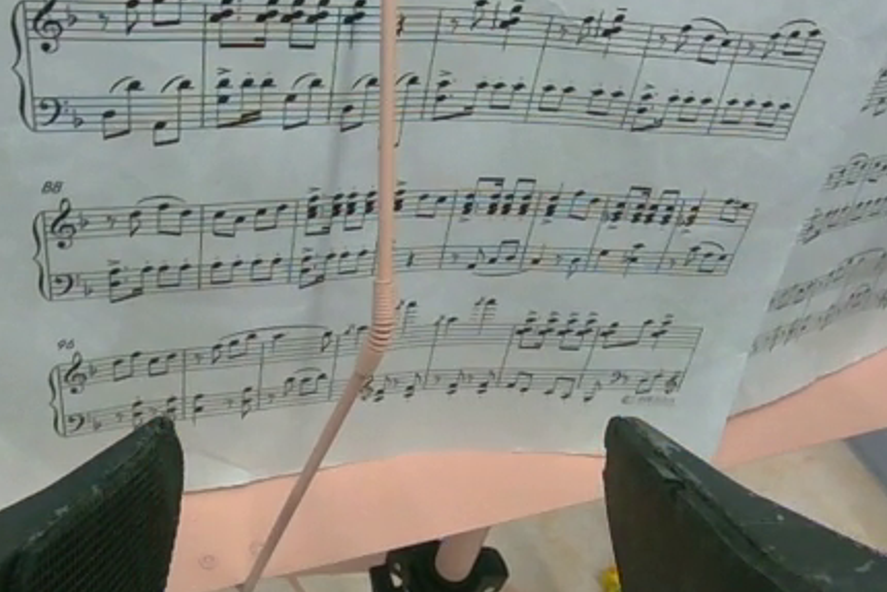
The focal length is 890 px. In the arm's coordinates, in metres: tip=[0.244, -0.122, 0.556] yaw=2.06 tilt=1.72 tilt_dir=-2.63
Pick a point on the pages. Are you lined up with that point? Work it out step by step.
Pages: at (496, 151)
Where the gripper would land if lowered vertically: below the picture
Offset right in the picture ≈ 0.022 m
Offset up in the picture ≈ 0.079 m
Picture right, in the arm's axes = (cos(yaw), sin(yaw)) = (cos(2.06), sin(2.06)) = (-0.470, 0.883)
Picture up, in the arm's axes = (-sin(yaw), cos(yaw)) = (-0.883, -0.470)
Move = offset right × picture right + offset up × picture up = 0.022 × (-0.470, 0.883) + 0.079 × (-0.883, -0.470) = (-0.080, -0.018) m
Goal = tip + move = (0.244, -0.122) + (-0.080, -0.018) = (0.164, -0.140) m
Distance to move = √((-0.080)² + (-0.018)²) = 0.082 m
Lined up (within 0.02 m)? 0.082 ≥ 0.02, so no
